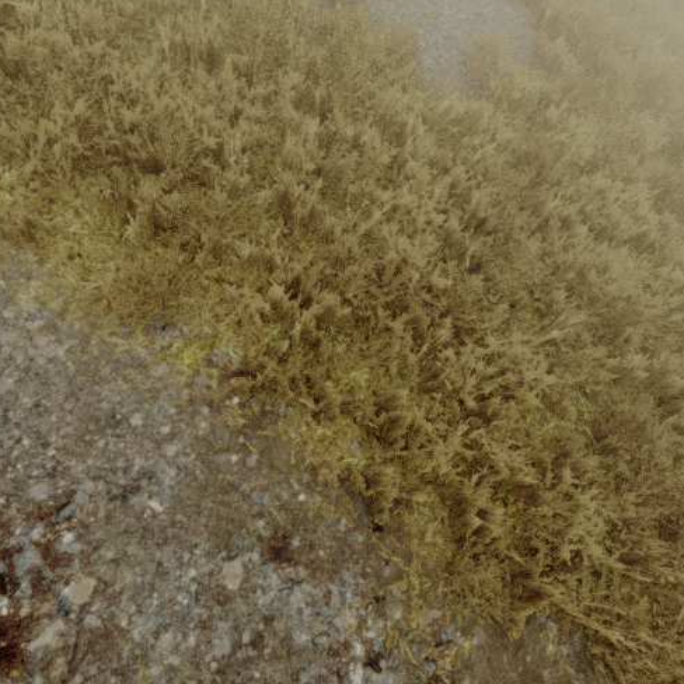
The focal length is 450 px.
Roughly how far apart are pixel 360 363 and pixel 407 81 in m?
3.10

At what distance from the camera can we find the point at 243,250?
314 centimetres

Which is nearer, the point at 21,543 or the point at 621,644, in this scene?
the point at 21,543

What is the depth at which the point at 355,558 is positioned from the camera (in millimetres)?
2790

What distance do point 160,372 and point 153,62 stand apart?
233 centimetres

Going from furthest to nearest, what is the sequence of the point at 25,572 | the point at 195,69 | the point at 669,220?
the point at 669,220, the point at 195,69, the point at 25,572

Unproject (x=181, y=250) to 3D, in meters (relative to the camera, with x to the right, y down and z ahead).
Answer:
(-1.14, -0.66, 3.17)

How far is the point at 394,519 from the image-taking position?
116 inches

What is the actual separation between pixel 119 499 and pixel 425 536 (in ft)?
6.00

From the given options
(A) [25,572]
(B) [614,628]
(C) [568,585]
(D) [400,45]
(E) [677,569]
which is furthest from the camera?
(D) [400,45]

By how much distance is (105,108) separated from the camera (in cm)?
288

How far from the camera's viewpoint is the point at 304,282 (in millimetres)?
3092

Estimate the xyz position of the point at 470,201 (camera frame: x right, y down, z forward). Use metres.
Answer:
(1.17, -1.30, 3.99)

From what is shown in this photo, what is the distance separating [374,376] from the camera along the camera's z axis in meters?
3.27

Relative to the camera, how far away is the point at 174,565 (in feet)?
8.20

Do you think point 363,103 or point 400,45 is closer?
point 363,103

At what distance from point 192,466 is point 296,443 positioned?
629mm

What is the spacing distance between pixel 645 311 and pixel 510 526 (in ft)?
6.69

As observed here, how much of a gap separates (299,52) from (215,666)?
4380 millimetres

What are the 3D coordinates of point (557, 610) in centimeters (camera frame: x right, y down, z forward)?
(139, 172, 306)

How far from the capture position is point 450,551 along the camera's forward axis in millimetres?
2985

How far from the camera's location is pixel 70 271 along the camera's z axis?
2830mm

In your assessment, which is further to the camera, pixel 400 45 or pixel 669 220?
pixel 669 220
